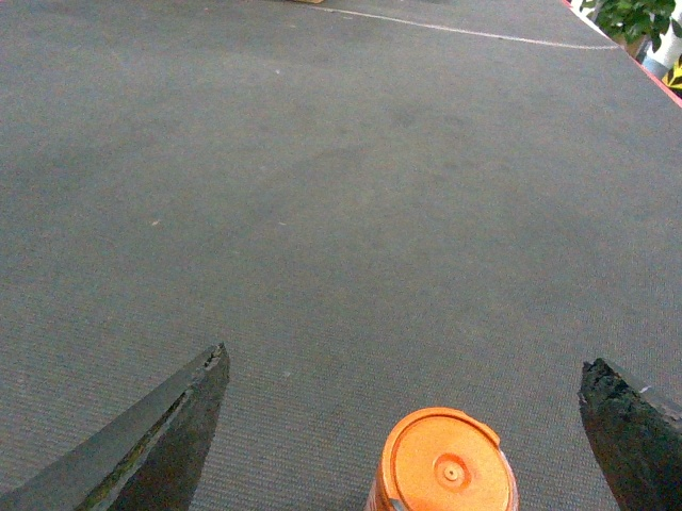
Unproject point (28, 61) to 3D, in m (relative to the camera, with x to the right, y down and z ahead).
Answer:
(-0.460, -0.292, 0.611)

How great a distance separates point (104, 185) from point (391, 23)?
846 mm

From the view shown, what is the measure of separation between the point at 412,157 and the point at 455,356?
0.925ft

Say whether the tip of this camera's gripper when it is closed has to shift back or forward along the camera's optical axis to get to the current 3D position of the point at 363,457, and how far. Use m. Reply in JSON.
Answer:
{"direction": "forward", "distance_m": 0.113}

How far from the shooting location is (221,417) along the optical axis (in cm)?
22.3

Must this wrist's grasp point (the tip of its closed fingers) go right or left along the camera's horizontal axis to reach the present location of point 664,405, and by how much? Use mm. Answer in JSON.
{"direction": "right", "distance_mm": 54}

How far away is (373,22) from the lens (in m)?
0.982

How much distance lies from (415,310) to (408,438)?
0.161 meters

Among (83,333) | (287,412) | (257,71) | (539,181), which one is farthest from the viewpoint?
(257,71)

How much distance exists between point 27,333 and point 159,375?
0.089 meters

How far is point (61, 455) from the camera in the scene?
0.202 meters

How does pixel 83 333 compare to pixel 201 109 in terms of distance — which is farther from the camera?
pixel 201 109

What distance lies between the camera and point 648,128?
0.630 metres

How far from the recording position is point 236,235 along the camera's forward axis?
343 millimetres

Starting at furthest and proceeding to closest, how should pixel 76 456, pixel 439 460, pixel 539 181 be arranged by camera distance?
pixel 539 181
pixel 439 460
pixel 76 456

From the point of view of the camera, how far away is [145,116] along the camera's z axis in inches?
19.77

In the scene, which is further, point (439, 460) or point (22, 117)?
point (22, 117)

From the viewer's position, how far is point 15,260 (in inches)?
11.76

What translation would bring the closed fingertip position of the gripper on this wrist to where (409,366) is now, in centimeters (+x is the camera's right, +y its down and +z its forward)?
(2.9, 4.1, 15.7)

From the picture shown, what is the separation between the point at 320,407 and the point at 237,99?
1.538 feet

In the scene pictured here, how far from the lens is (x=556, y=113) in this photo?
0.644 meters

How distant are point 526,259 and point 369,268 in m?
0.137

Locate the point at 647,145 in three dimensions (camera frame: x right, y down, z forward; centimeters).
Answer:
(41.5, -16.2, 57.9)

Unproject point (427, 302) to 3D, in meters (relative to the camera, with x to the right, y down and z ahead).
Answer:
(0.058, 0.029, 0.303)

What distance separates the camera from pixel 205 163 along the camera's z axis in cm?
43.0

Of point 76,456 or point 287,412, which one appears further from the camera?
point 287,412

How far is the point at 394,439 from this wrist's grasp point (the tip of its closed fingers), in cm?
5.2
